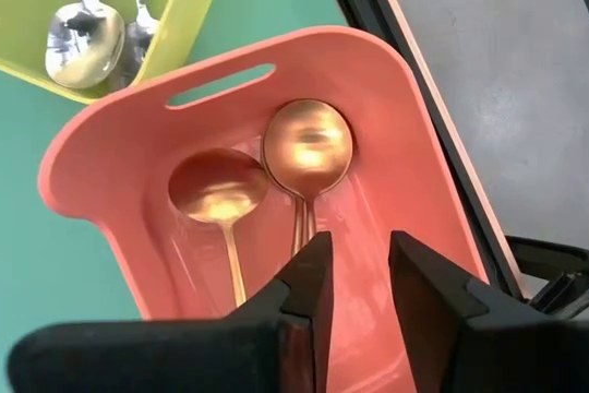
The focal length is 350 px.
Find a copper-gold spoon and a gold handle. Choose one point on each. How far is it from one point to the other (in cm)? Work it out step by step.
Copper-gold spoon: pixel (308, 138), depth ≈ 18.9 cm
Gold handle: pixel (235, 268), depth ≈ 16.9 cm
Difference across the image ≈ 7.4 cm
Depth difference = 18.9 - 16.9 = 2.0 cm
Distance = √(difference across the image² + depth difference²) = √(7.4² + 2.0²) = 7.7 cm
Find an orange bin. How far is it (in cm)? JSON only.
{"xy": [119, 149], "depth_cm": 14.7}
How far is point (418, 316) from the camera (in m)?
0.081
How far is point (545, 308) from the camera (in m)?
0.211
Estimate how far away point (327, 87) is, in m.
0.176
